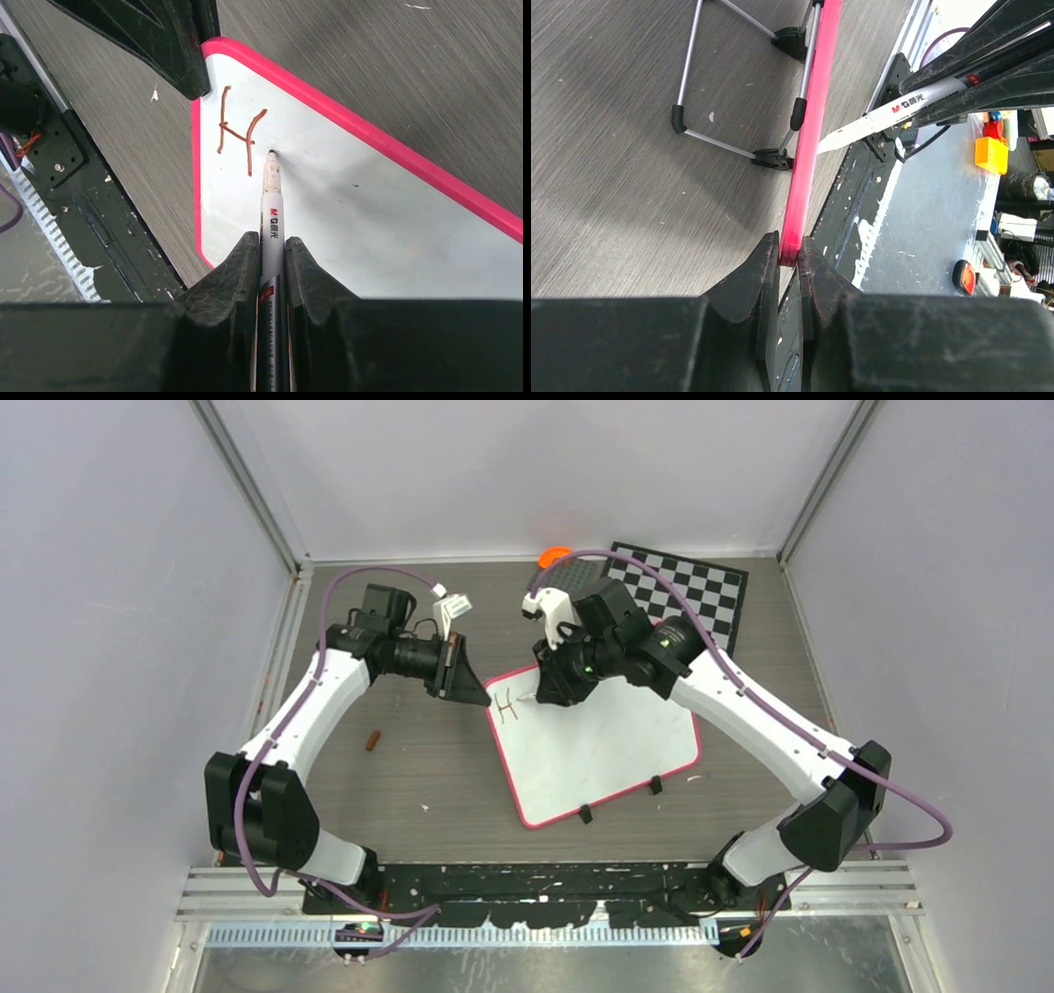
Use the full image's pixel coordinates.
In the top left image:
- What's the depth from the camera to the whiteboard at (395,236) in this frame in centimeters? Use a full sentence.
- The camera is separated from the whiteboard at (395,236) by 16.4 centimeters.
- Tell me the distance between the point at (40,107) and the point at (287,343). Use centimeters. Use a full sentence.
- Taking depth into account, the point at (40,107) and the point at (287,343) are 46.3 centimeters apart.
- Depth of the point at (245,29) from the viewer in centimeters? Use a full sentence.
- The point at (245,29) sits 38.3 centimeters from the camera.
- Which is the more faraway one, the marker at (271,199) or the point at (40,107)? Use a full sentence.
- In terms of distance to the camera, between the marker at (271,199) and the point at (40,107) the larger belongs to the point at (40,107).
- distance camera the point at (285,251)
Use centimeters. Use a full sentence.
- The point at (285,251) has a depth from the camera of 12.9 centimeters.
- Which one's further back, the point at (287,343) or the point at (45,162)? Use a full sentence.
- When the point at (287,343) and the point at (45,162) are compared by camera distance, the farther is the point at (45,162).
